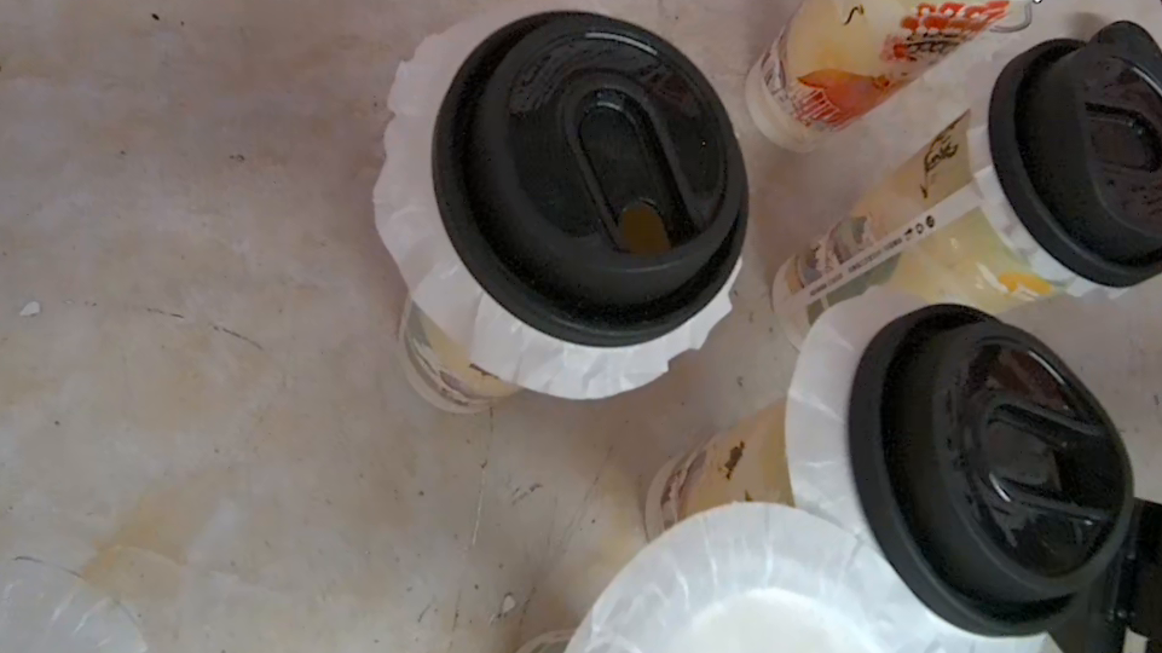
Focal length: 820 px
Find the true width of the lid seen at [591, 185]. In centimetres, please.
8.1 cm
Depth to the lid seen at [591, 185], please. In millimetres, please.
202 mm
